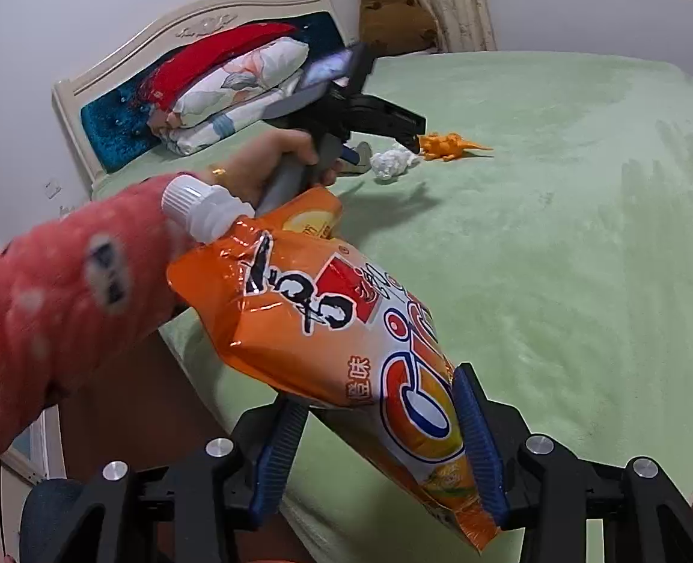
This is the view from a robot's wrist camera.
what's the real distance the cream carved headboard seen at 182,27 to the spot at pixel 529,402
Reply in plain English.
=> Best guess: 84.5 inches.
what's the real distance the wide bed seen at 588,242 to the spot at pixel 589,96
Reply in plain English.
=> Best guess: 23.2 inches.
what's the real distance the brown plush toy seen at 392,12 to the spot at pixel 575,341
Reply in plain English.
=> Best guess: 100.5 inches.
